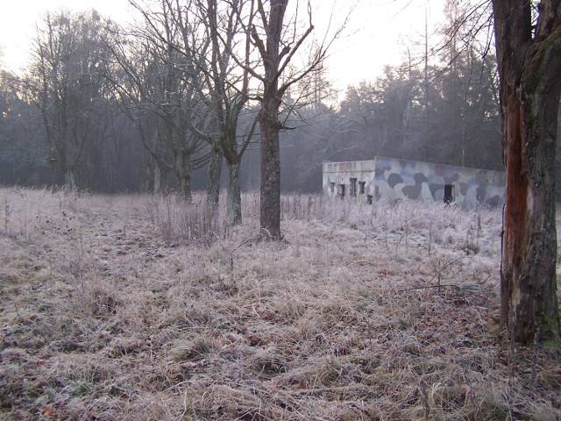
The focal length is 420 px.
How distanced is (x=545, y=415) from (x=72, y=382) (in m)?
3.23

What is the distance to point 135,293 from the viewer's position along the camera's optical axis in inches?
182

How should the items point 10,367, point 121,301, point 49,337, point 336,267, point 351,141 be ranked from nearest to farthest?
point 10,367, point 49,337, point 121,301, point 336,267, point 351,141

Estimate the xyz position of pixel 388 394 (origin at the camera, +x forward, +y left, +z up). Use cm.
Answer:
(296, -77, -130)

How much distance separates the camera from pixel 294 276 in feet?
17.1

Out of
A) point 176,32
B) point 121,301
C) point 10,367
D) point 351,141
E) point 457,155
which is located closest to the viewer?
point 10,367

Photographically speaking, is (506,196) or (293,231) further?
(293,231)

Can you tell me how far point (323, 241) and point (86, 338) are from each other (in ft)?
15.8

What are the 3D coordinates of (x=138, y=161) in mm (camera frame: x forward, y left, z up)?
(32562, 11083, 3809)

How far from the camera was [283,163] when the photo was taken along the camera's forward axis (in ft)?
135

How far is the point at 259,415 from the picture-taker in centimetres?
275

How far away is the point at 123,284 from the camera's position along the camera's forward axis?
16.4 feet

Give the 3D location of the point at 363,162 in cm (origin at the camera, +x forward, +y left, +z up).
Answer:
(2053, -409, 236)

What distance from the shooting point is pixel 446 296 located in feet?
15.4

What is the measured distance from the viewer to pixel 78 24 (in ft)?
65.5

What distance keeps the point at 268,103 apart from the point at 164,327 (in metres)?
4.59

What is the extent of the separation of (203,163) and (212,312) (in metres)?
15.1

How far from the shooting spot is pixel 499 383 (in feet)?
9.60

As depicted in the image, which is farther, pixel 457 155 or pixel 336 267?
pixel 457 155

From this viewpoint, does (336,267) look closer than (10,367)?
No

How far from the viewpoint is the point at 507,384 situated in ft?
9.66

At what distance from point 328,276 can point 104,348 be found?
2.69m

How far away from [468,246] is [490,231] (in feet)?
9.71
